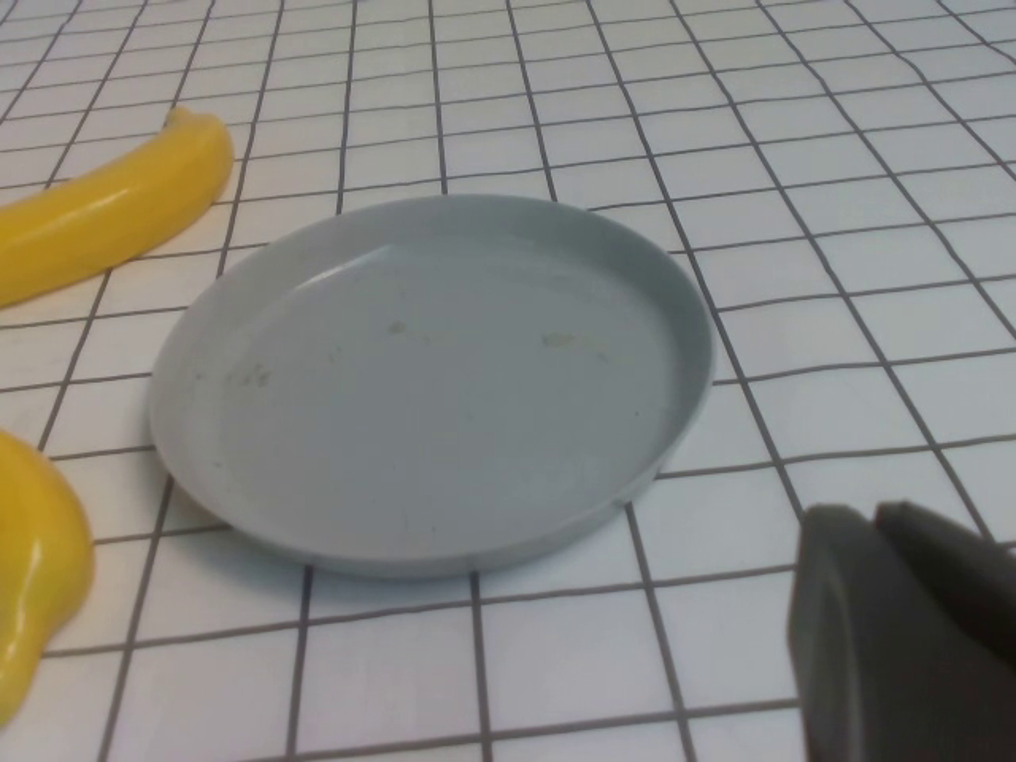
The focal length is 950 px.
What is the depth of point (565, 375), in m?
0.328
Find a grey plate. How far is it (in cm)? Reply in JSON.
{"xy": [429, 388], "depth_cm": 32.9}
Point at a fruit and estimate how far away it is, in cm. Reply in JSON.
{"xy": [103, 218], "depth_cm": 38.3}
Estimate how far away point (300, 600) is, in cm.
26.9
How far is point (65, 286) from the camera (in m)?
0.390
